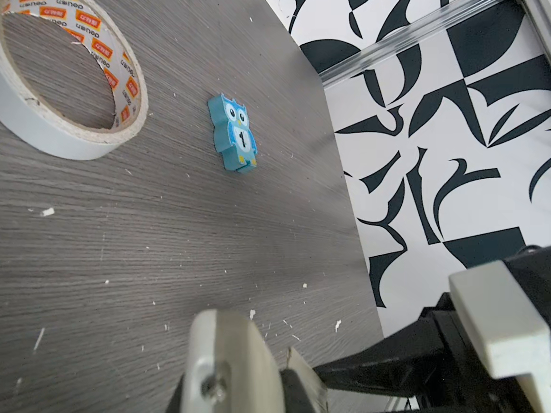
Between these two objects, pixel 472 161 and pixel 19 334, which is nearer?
pixel 19 334

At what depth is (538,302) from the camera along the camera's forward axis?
12.5 centimetres

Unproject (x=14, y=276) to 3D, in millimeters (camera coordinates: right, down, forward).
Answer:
(-118, 29, 130)

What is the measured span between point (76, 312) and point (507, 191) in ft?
2.658

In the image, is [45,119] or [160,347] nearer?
[45,119]

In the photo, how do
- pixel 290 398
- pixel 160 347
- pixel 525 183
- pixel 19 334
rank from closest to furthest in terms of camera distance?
pixel 290 398 < pixel 19 334 < pixel 160 347 < pixel 525 183

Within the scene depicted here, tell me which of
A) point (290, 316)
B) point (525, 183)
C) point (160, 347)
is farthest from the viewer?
point (525, 183)

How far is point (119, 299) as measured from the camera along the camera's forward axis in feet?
0.573

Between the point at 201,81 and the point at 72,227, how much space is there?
0.208m

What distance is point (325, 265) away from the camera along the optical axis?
512 millimetres

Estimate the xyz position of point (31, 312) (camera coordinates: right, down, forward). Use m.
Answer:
(-0.112, 0.045, 0.133)

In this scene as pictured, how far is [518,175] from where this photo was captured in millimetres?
717

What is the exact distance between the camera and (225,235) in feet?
0.943

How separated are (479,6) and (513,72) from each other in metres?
0.163

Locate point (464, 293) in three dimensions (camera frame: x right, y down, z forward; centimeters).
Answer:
(7.4, 3.3, 13.9)

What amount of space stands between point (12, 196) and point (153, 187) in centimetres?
9.2

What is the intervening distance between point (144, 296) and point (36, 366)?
2.67 inches

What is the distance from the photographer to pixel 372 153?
84.9cm

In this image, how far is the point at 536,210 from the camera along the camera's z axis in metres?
0.697

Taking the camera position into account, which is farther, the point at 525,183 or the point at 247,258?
the point at 525,183

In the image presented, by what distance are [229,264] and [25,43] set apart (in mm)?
204

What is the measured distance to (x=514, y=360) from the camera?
0.126 m

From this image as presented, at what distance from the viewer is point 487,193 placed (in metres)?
0.736
